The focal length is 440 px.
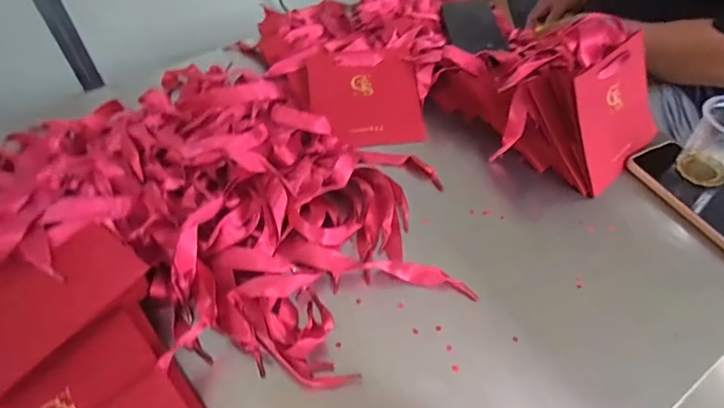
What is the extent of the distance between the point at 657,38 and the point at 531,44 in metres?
0.356

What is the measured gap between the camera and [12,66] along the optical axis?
1.210 m

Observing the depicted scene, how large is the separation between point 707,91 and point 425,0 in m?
0.520

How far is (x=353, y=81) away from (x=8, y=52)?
3.812 ft

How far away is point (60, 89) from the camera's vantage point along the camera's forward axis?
131.1 cm

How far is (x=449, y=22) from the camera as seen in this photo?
24.71 inches

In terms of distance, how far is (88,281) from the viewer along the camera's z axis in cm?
35.4

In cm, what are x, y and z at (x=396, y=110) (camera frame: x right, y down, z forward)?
(4.6, -12.3, 57.9)

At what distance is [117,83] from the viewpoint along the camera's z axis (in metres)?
1.169

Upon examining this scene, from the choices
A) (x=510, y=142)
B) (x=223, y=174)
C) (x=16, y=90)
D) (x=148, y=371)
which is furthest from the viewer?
(x=16, y=90)

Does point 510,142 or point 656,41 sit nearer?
point 510,142

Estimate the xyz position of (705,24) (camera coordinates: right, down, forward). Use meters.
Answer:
(0.524, -0.273, 0.672)

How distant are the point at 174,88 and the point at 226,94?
13.5 cm

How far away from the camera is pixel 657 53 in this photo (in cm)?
77.3

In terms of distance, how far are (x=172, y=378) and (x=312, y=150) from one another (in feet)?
0.873

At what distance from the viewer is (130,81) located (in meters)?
1.186

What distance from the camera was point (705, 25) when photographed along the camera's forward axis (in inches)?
26.50

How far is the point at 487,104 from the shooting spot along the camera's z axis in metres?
0.540

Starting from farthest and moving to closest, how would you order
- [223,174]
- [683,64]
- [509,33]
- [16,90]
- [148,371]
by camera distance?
[16,90] > [683,64] > [509,33] > [223,174] > [148,371]

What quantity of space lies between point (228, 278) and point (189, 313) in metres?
0.047

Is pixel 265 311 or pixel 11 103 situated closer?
pixel 265 311

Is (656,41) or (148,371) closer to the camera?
(148,371)

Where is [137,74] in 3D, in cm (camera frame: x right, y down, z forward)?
(-60.4, -34.9, 118.8)
